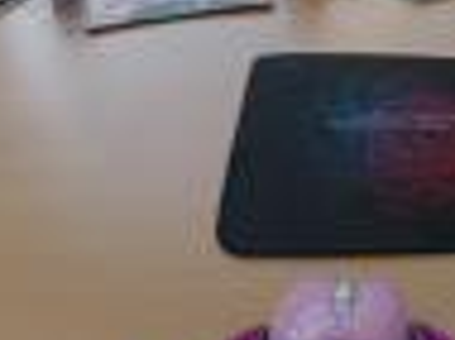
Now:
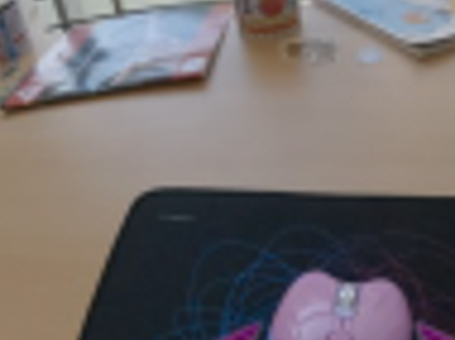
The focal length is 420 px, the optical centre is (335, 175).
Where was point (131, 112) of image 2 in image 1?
[221, 25]
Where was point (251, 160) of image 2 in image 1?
[326, 43]
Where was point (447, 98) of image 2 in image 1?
[440, 20]
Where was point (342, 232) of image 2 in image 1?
[396, 70]
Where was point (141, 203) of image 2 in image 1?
[258, 62]
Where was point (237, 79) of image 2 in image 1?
[296, 8]
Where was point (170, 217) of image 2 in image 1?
[283, 67]
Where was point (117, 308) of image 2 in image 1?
[262, 107]
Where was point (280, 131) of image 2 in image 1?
[339, 31]
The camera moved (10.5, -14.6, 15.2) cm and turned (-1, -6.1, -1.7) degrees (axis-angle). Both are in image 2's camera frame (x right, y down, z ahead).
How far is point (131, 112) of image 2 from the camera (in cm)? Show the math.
Match in image 1: (221, 25)
Lens distortion: too large to triangulate
Depth by eye ≈ 35.7 cm
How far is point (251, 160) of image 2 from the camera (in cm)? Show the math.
Match in image 1: (326, 43)
Lens distortion: too large to triangulate
Depth by eye ≈ 30.2 cm
